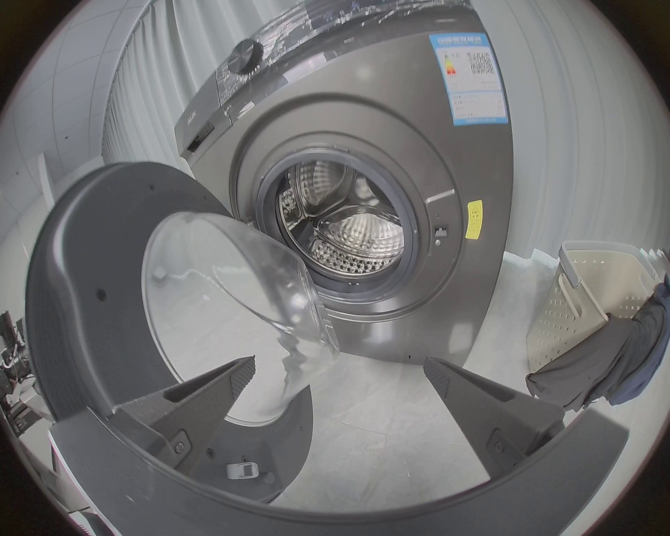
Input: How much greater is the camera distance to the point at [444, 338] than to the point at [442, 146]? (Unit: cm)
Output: That's about 20.3 cm.
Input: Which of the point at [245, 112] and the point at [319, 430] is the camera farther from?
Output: Probably the point at [319, 430].
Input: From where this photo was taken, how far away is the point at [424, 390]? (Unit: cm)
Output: Roughly 44.1 cm.
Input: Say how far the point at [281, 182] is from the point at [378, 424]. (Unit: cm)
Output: It comes to 65.7 cm.
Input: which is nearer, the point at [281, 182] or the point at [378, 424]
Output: The point at [281, 182] is the nearer one.
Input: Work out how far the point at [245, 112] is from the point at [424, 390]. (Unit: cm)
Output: About 76.5 cm apart.
